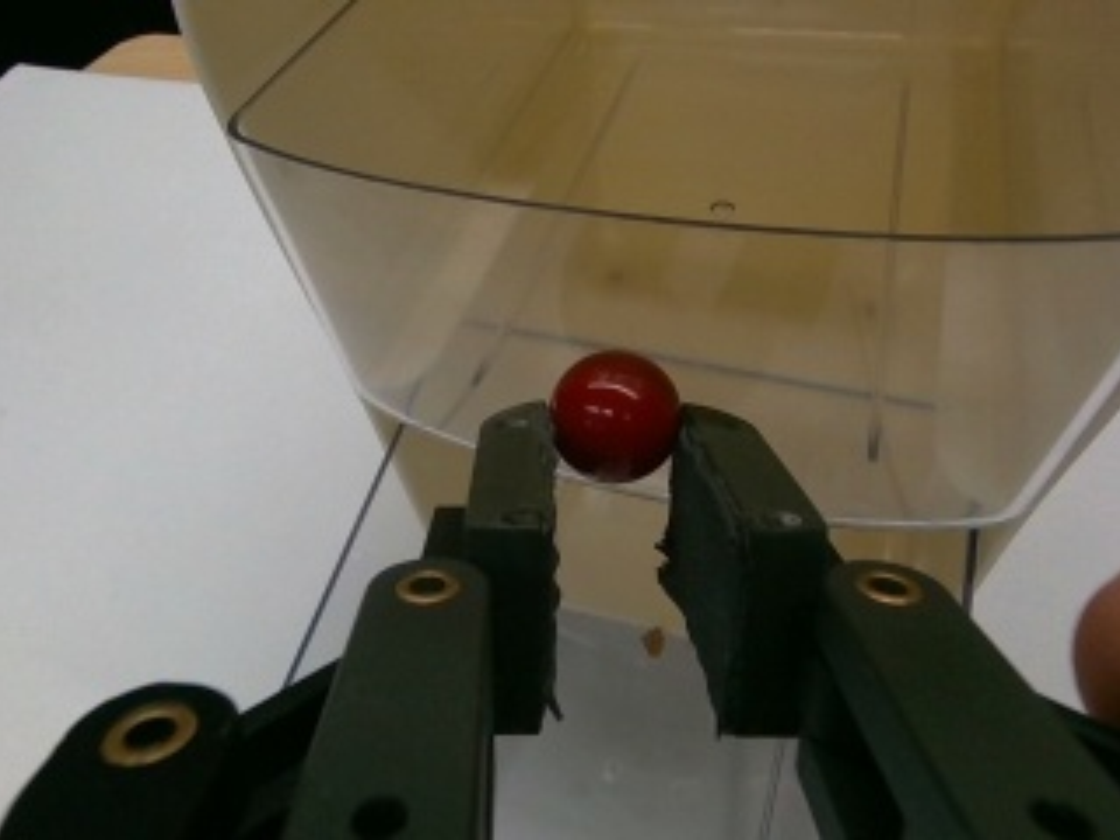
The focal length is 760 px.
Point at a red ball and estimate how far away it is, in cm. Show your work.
Position in the image: (617, 404)
Opposite edges: (614, 351), (614, 481)
Size in the image = 481 − 351 = 130 px
True size ≈ 1.8 cm
Depth = focal length × true size ÷ size in the image = 760 × 1.8 ÷ 130 = 10.5 cm
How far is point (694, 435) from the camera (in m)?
0.097
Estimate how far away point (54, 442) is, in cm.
30.6
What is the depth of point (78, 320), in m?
0.351
